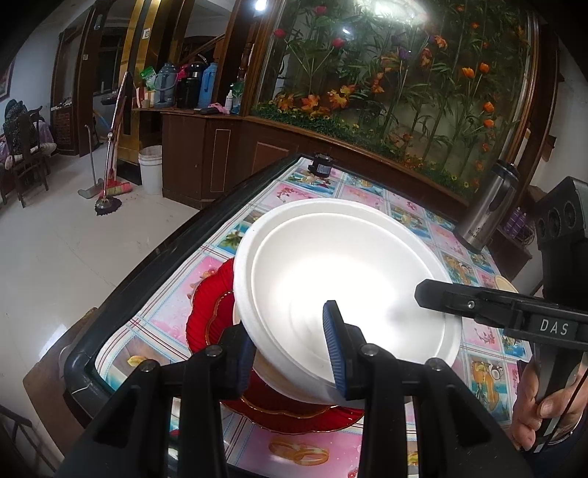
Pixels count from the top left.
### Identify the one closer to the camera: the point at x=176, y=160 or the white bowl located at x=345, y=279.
The white bowl located at x=345, y=279

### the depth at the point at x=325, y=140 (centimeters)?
124.6 centimeters

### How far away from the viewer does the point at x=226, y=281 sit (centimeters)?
22.8 centimeters

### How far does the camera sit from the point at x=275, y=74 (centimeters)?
116.4 centimeters

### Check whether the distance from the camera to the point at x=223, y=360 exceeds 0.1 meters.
No

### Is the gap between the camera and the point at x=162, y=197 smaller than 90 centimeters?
No

